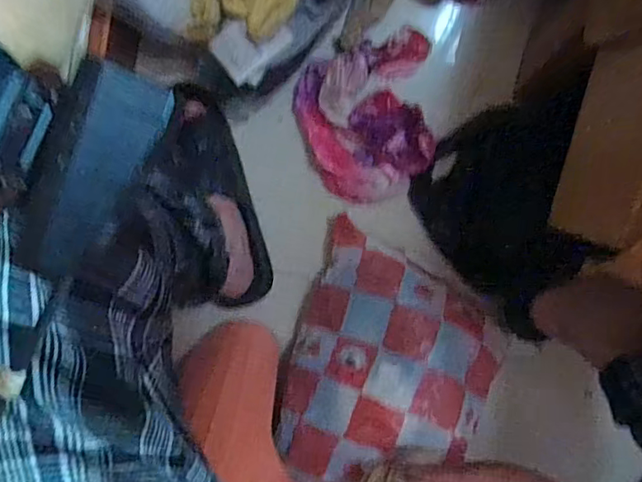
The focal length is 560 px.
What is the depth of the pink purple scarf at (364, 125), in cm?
61.9
